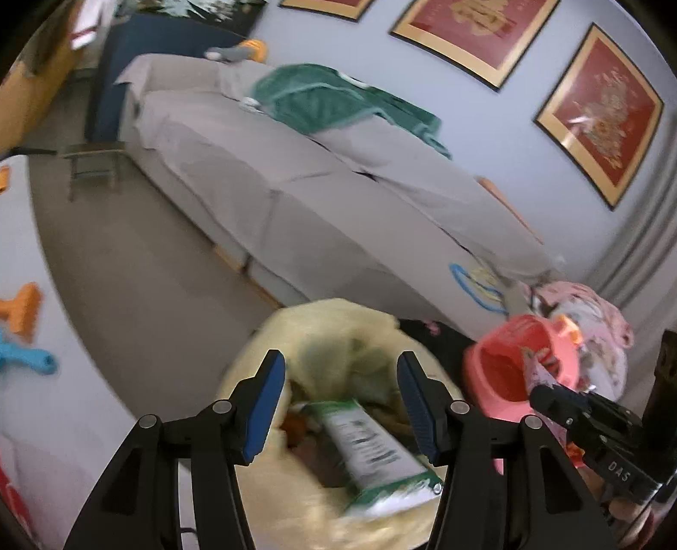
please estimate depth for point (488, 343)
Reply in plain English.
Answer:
Point (488, 343) is at a depth of 38.1 cm.
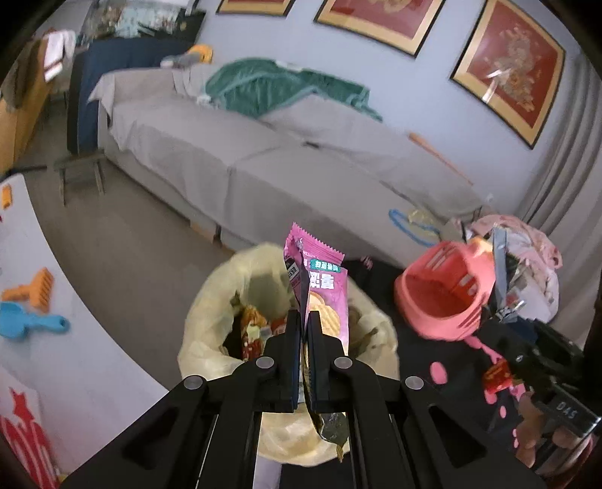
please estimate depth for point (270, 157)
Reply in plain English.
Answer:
Point (270, 157) is at a depth of 84.2 cm.
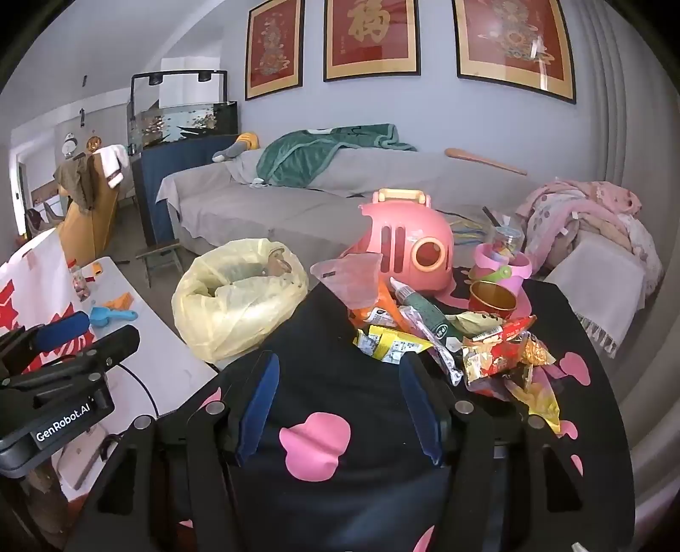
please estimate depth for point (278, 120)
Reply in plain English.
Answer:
Point (278, 120) is at a depth of 176.7 cm.
